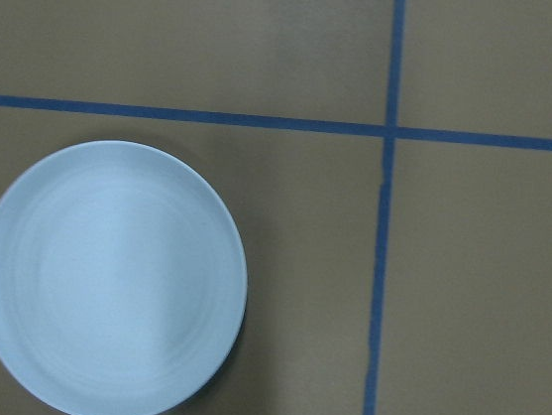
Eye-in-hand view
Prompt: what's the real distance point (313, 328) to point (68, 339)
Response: 21.6cm.

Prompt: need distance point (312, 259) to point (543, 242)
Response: 19.4cm.

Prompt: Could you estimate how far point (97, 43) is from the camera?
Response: 41.4cm.

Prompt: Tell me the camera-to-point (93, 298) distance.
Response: 40.4cm.

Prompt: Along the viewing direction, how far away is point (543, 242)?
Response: 39.1cm.

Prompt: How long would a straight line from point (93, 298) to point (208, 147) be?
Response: 16.8cm.

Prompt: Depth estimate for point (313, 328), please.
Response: 39.8cm.

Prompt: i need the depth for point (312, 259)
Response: 40.0cm.

